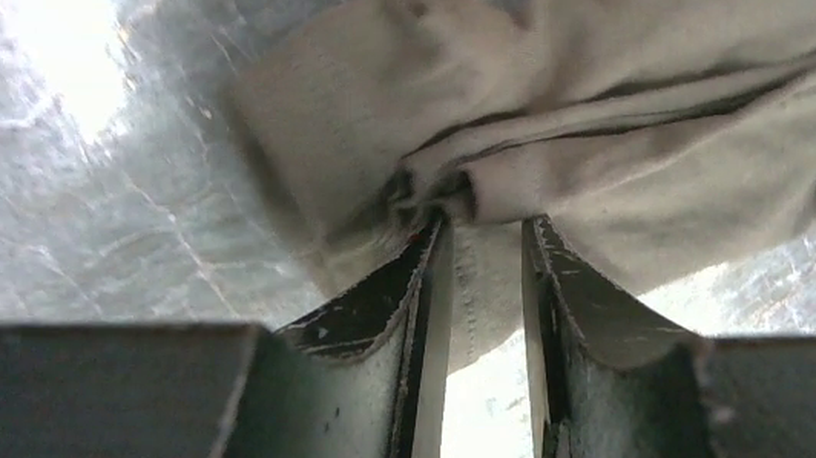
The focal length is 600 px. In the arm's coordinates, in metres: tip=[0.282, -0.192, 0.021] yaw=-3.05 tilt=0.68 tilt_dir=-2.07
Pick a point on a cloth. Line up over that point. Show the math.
Cloth: pixel (684, 121)
Going straight down, the gripper lands at: (486, 221)
Offset right in the picture: about 0.059 m
Offset up in the picture: about 0.019 m
Picture right, in the arm's axes = (cos(yaw), sin(yaw)) = (cos(-3.05), sin(-3.05)) = (-0.996, -0.091)
Picture up, in the arm's axes = (-sin(yaw), cos(yaw)) = (0.091, -0.996)
Move = offset right * picture right + offset up * picture up = 0.059 * (-0.996, -0.091) + 0.019 * (0.091, -0.996) = (-0.057, -0.024) m
Goal = tip + move = (0.282, -0.192) + (-0.057, -0.024) = (0.225, -0.216) m
Length of the move = sqrt((-0.057)^2 + (-0.024)^2) = 0.062 m
Lined up before moving (within 0.02 m)? 0.062 >= 0.02, so no
